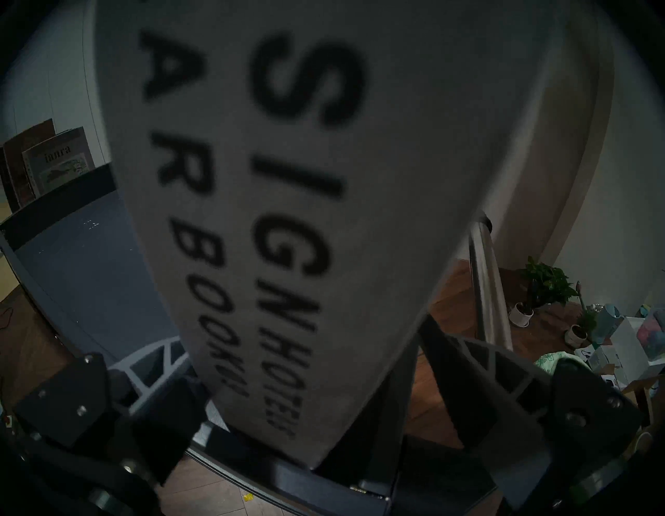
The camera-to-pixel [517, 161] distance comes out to 1.25 m.
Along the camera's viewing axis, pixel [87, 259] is 0.29 m out.
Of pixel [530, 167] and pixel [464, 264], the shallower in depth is pixel [530, 167].
